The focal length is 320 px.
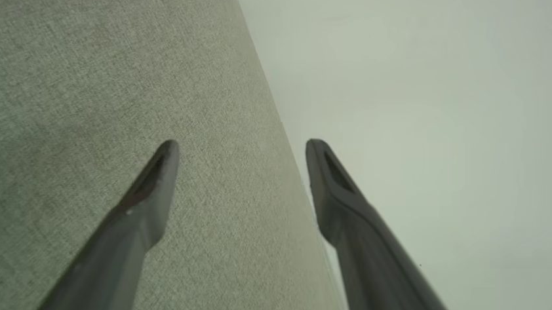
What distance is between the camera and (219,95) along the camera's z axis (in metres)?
0.256

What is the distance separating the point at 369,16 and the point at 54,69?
0.547m

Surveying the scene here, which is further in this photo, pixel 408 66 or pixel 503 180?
pixel 503 180

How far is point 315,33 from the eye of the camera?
58.0cm

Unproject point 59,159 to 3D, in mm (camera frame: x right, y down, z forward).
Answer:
(-91, 2, 124)

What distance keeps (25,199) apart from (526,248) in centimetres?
97.4

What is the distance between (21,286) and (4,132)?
2.29 inches

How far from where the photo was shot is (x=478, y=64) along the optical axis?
590 millimetres

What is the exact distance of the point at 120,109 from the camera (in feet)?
0.507

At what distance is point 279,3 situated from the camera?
55.8 centimetres

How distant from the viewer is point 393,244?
71 millimetres

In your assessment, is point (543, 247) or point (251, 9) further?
point (543, 247)

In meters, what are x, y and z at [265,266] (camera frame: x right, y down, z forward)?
(-0.009, 0.099, 0.288)

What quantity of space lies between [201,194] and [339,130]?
507 mm

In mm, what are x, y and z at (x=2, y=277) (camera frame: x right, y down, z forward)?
(-97, 44, 102)

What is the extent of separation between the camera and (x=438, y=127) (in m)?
0.657

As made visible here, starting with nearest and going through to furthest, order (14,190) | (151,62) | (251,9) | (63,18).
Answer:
1. (14,190)
2. (63,18)
3. (151,62)
4. (251,9)

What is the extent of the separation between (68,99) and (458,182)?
759 mm

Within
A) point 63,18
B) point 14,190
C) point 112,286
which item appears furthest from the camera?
point 63,18

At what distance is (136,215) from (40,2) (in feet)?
0.379

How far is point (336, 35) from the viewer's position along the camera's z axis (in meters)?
0.581

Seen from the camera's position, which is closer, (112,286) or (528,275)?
(112,286)

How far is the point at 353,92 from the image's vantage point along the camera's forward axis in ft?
2.077
